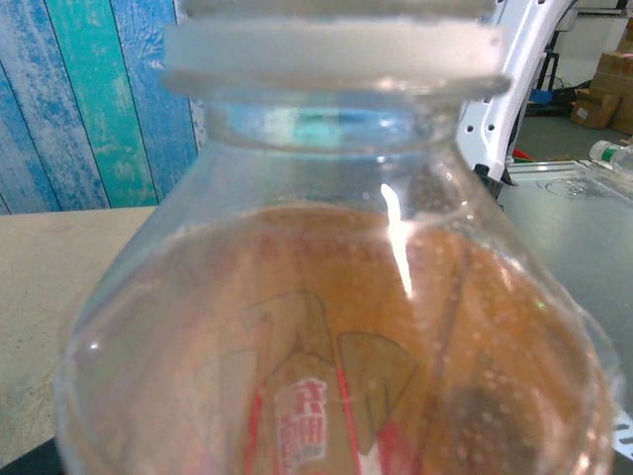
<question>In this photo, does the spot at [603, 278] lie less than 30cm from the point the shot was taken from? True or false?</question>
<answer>false</answer>
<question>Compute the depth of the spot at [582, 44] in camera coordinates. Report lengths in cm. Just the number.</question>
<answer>352.9</answer>
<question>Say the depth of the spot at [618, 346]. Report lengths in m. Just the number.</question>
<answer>0.385</answer>
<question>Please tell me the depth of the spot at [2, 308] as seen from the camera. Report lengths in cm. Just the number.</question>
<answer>41.2</answer>
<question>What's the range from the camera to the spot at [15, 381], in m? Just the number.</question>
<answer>0.336</answer>
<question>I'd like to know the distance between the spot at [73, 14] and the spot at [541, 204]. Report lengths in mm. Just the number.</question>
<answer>756</answer>
